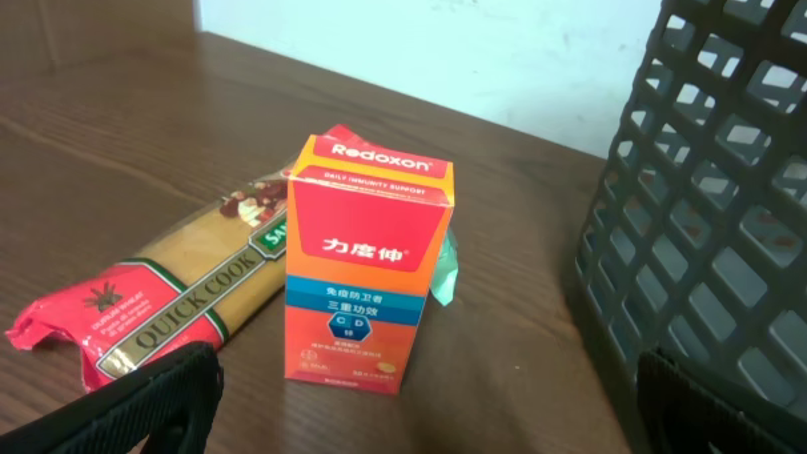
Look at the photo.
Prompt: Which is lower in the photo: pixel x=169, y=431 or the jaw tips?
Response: pixel x=169, y=431

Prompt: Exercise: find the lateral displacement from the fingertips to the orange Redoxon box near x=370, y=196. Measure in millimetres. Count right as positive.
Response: -23

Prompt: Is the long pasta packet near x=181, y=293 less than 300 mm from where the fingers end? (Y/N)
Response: Y

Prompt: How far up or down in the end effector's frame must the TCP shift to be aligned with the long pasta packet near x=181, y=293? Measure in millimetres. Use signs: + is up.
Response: -78

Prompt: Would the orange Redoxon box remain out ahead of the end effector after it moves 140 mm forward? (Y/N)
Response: N

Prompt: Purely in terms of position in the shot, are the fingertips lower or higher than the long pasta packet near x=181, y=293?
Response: lower

